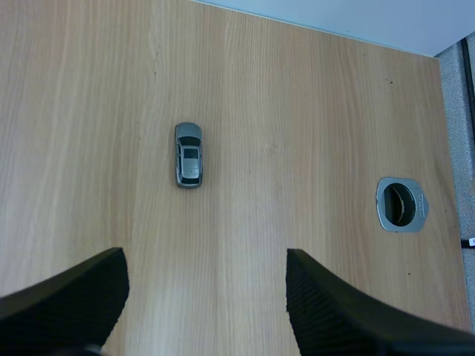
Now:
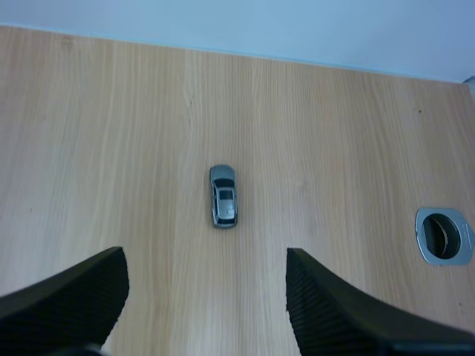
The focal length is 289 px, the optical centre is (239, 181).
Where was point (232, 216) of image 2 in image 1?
[197, 176]
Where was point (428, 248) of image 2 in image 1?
[386, 216]
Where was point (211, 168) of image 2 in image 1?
[176, 125]
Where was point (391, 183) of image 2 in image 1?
[357, 152]
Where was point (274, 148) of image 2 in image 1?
[244, 109]
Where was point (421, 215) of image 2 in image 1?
[383, 184]
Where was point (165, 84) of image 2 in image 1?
[129, 30]
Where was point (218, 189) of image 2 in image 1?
[183, 147]
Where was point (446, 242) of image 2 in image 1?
[402, 211]
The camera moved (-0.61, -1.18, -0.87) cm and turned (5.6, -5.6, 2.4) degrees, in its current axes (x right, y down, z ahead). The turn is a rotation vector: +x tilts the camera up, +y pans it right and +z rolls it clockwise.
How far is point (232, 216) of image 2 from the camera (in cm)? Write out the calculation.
Match in image 1: (197, 176)
Lens distortion: small
Corrected for the turn = (197, 176) rotated by (-5.6, 5.6, -2.4) degrees = (226, 205)
Shift in y = 205 − 216 = -11 px
Pixels from centre = 205 − 181 = 24 px
Depth = (focal length × move down − pixels from centre × move ahead) / shift = (289 × (-1.18) − 24 × (-0.87)) / (-11) = (-341.02 − (-20.88)) / (-11) = -320.14 / (-11) = 29.1 cm
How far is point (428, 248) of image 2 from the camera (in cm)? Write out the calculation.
Match in image 1: (386, 216)
Lens distortion: small
Corrected for the turn = (386, 216) rotated by (-5.6, 5.6, -2.4) degrees = (428, 241)
Shift in y = 241 − 248 = -7 px, too small to triangulate
Estimated depth ≈ 34.0 cm
